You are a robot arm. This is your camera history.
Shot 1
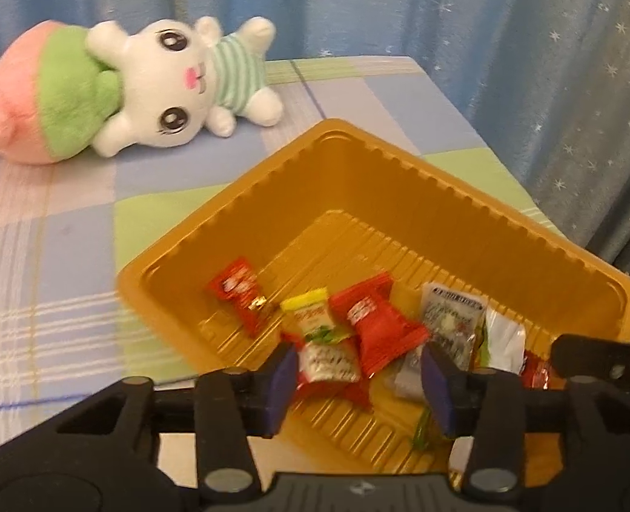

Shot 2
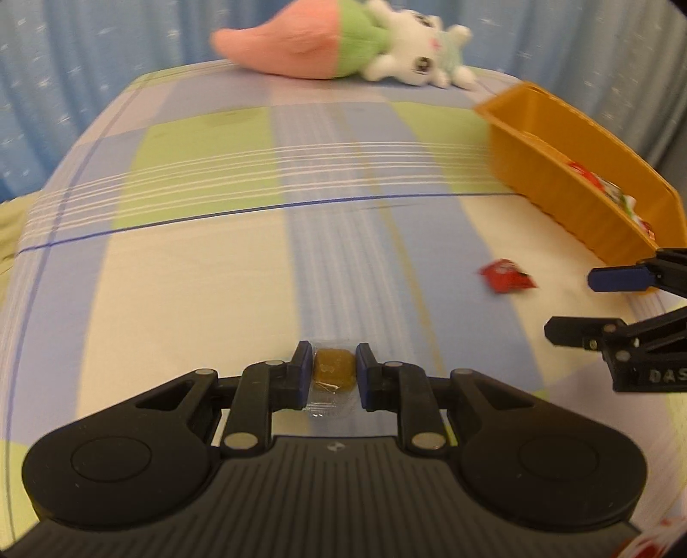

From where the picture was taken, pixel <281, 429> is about 15 cm away.
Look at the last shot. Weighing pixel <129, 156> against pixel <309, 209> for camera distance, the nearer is pixel <309, 209>.
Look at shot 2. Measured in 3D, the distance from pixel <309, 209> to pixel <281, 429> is 16 cm.
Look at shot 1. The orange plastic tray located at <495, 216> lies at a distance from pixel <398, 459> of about 17 cm.
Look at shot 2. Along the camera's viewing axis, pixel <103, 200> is 24 cm out.
